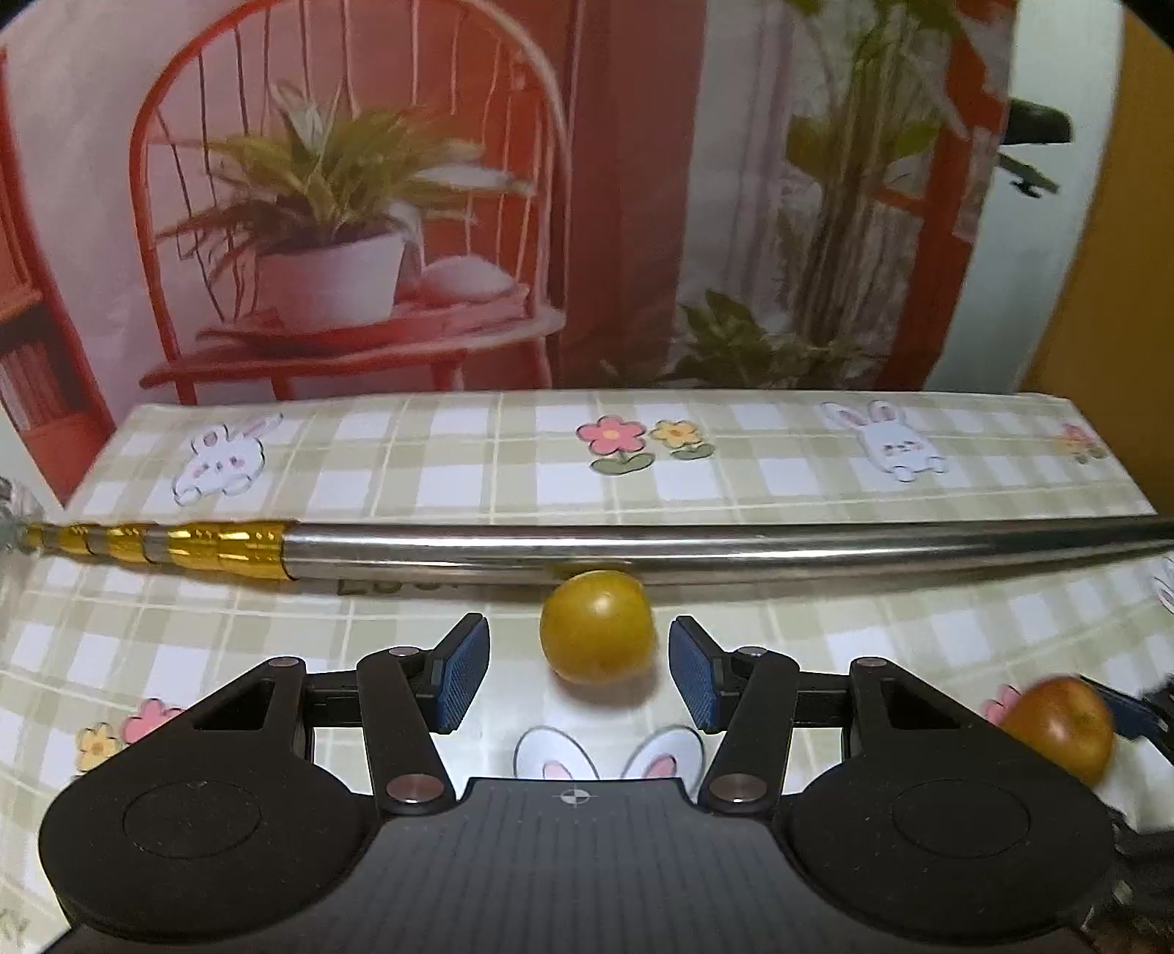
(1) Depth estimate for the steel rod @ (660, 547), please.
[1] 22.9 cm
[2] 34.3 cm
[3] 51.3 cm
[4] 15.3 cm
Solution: 1
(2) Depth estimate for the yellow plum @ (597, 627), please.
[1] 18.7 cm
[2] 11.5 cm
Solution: 1
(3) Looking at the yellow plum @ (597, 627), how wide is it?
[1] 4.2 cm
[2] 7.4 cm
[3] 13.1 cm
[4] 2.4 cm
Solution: 1
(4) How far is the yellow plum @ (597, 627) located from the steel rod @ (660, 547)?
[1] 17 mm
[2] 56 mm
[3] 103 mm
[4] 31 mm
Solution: 2
